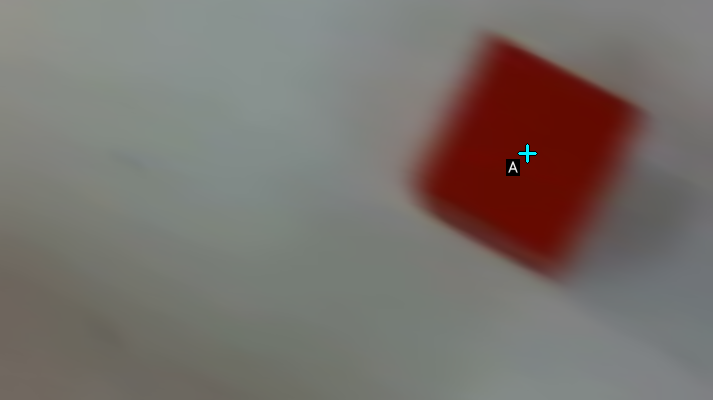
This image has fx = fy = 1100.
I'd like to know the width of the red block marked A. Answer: 5 centimetres
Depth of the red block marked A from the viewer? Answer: 32 centimetres
